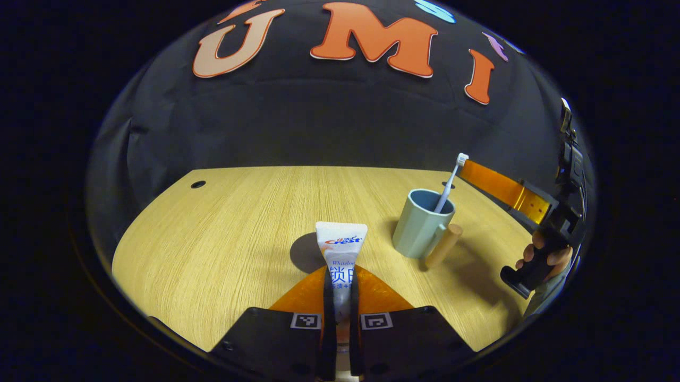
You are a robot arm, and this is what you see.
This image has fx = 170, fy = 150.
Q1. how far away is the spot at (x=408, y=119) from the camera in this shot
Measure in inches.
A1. 18.6 in

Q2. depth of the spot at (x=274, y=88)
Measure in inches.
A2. 14.0 in

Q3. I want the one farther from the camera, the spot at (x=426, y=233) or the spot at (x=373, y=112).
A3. the spot at (x=373, y=112)

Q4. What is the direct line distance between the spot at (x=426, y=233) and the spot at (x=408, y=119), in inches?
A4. 17.1 in

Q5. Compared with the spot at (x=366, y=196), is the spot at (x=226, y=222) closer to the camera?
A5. yes

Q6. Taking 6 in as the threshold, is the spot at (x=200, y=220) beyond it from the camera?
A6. yes

